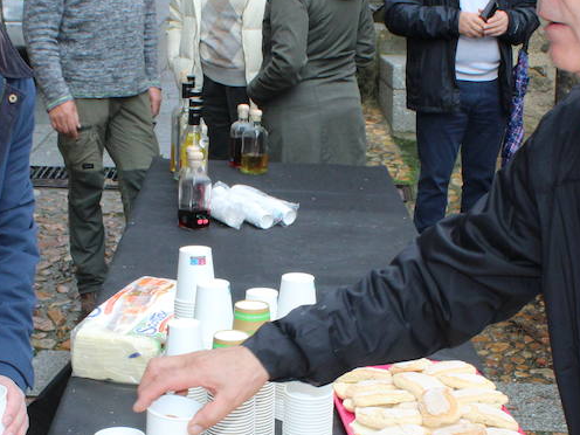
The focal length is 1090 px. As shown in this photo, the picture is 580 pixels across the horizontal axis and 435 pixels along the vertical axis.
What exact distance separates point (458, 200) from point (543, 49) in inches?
63.6

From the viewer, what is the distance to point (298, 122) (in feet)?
18.1

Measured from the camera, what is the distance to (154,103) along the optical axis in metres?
5.63

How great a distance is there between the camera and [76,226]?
540cm

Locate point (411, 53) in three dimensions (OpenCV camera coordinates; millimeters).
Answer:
(666, -898, 6218)

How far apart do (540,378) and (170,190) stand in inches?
75.6

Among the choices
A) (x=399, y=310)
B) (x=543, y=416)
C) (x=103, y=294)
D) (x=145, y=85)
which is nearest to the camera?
(x=399, y=310)

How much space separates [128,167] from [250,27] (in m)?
0.96

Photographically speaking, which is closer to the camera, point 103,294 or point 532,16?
point 103,294

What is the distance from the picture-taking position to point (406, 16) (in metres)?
6.00

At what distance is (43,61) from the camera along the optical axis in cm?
503

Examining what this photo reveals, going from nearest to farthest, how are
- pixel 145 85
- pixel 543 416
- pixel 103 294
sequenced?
pixel 103 294 < pixel 543 416 < pixel 145 85

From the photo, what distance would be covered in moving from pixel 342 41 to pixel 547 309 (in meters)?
3.68

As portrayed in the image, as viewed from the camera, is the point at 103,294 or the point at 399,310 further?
the point at 103,294

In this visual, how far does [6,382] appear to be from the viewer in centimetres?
226

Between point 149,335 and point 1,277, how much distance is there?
36 cm

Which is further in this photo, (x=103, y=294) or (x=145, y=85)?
(x=145, y=85)

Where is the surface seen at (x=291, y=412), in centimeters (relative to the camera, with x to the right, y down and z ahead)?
(0, 38, 210)

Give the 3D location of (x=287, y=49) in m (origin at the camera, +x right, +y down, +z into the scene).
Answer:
(-0.02, -0.78, 5.23)

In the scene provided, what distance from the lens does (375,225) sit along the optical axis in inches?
162

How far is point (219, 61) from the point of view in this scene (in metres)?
5.85

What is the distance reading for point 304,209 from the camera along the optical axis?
431 cm

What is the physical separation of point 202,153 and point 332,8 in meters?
1.71
